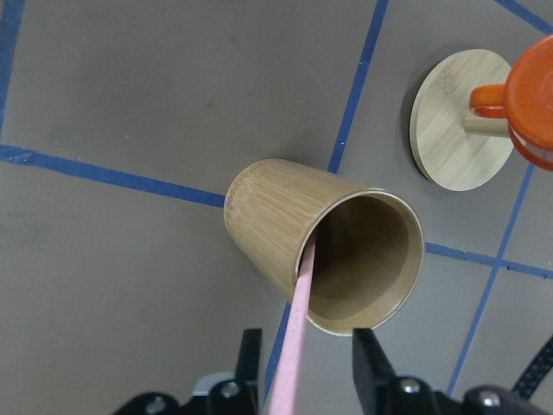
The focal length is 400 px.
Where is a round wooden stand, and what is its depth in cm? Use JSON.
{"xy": [449, 121], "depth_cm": 35.6}
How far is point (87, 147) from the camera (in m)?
0.261
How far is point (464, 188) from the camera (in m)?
0.382
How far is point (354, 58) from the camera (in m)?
0.319
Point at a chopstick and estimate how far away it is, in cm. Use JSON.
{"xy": [298, 321], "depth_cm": 16.0}
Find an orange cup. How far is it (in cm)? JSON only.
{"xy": [531, 104], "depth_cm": 21.8}
